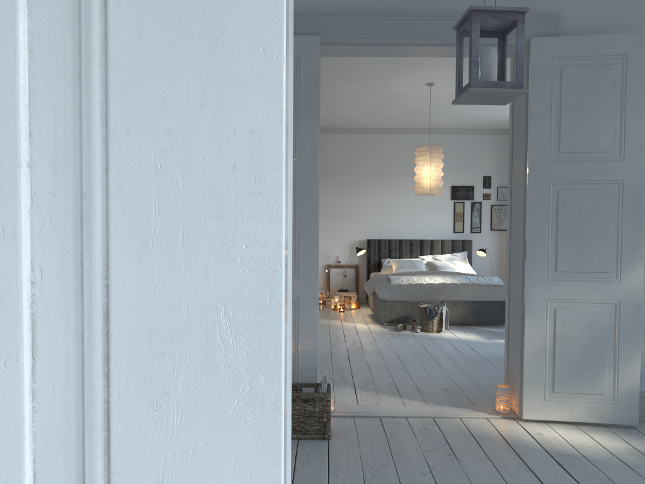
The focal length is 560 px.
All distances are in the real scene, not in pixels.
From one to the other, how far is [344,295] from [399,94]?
10.7ft

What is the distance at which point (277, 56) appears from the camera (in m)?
0.38

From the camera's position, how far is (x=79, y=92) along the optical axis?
1.29 feet

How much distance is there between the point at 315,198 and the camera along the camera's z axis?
3394 mm

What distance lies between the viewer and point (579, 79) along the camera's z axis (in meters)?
3.33

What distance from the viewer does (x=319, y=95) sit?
3.37m

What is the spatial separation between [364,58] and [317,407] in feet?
11.5

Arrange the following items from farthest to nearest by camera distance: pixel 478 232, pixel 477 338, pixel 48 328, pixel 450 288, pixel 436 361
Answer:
pixel 478 232 > pixel 450 288 > pixel 477 338 > pixel 436 361 > pixel 48 328

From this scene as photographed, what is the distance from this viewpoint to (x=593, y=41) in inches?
130

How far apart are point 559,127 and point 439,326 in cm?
352

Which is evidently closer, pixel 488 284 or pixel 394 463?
pixel 394 463

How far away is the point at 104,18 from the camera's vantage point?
0.39 meters

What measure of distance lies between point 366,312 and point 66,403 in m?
7.74

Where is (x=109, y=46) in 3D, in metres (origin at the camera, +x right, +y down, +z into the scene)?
(-0.15, -0.14, 0.38)

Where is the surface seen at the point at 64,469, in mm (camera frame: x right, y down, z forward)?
(-185, 156, 402)

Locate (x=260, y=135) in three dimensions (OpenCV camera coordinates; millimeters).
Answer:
(-43, -81, 385)

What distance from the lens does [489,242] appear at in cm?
908

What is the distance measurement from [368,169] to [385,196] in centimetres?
51

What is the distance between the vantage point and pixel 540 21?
3.40 meters

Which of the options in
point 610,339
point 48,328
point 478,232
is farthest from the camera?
point 478,232

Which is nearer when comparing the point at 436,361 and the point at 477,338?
the point at 436,361

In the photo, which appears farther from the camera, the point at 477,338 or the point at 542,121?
the point at 477,338

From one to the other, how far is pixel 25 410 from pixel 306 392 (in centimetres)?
283
